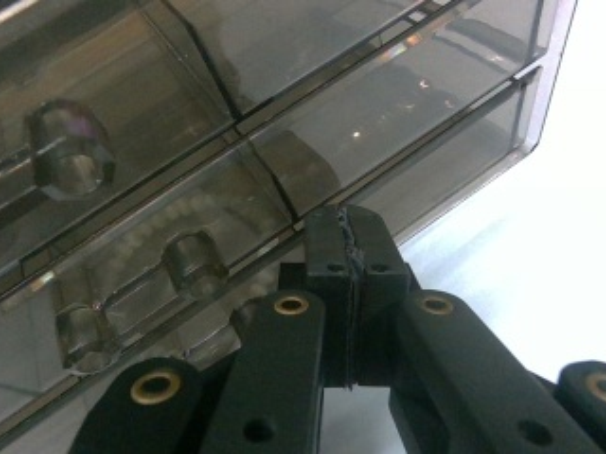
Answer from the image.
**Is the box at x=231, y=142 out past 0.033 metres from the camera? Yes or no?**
Yes.

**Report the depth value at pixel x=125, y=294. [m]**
0.083 metres, roughly.

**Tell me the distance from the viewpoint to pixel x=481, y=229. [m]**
About 0.123 metres from the camera.

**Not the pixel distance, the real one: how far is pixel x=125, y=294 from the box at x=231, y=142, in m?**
roughly 0.038 metres

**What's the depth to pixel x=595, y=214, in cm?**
Estimated at 11.7 centimetres.

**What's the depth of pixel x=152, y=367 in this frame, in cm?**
That's 6.0 centimetres.

